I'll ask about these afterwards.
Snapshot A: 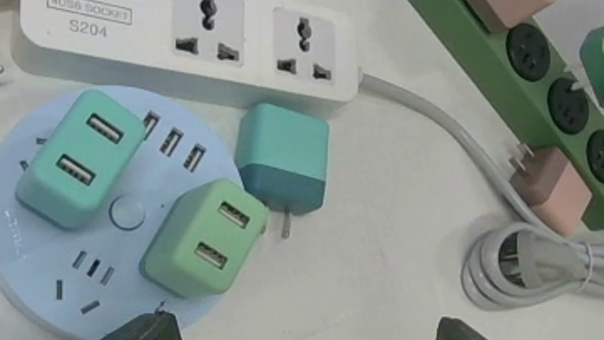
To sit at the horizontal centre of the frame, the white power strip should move right.
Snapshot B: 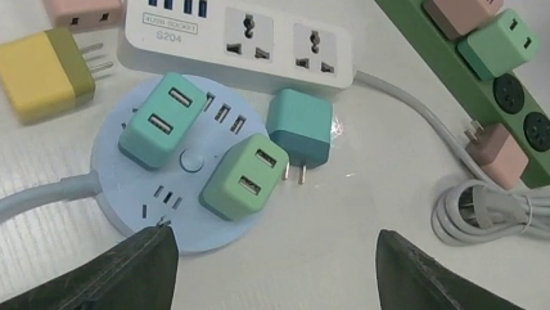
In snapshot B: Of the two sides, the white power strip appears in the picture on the left.
